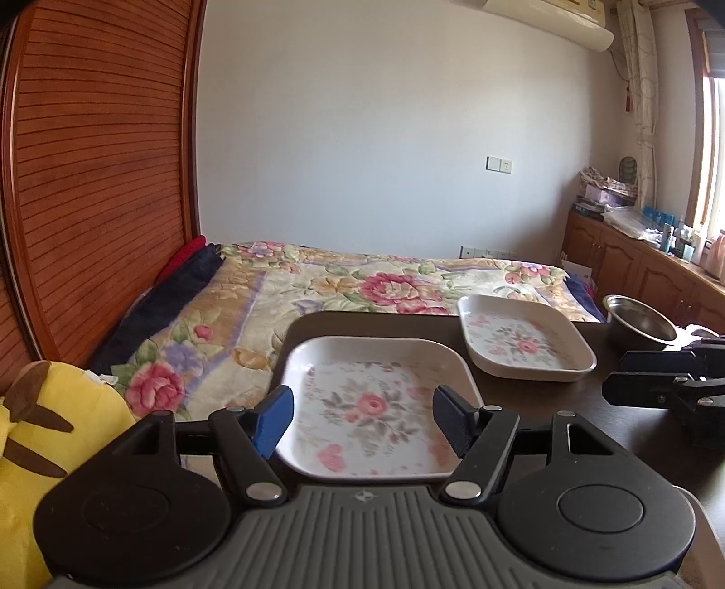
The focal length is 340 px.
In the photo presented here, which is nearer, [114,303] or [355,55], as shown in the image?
[114,303]

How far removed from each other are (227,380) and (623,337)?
0.663 meters

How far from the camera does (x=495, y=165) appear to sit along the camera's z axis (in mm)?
1823

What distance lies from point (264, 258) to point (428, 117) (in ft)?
4.277

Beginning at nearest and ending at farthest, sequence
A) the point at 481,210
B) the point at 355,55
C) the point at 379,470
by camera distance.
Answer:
the point at 379,470
the point at 355,55
the point at 481,210

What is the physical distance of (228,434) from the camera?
7.6cm

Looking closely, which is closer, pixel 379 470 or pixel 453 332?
pixel 379 470

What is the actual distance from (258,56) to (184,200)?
124.8 cm

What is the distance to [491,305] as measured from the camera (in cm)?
40.7

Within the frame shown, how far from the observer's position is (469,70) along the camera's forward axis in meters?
1.540

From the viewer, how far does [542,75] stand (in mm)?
1509

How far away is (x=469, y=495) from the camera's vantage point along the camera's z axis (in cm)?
6.0

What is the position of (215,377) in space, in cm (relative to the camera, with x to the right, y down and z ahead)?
(-29.7, 12.0, 60.9)

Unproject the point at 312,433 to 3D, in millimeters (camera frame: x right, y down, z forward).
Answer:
(-39, 85, 233)

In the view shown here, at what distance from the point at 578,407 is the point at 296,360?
0.861 ft

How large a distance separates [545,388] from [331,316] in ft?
0.797

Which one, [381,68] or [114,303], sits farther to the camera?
[381,68]

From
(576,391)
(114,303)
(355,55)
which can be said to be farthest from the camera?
(355,55)

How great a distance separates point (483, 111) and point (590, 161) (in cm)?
84.8

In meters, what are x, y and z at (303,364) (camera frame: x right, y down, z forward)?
(-0.056, 0.043, 0.293)

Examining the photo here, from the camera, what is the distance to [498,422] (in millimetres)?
85

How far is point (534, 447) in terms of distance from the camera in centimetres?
8.1

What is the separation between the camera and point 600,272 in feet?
5.444
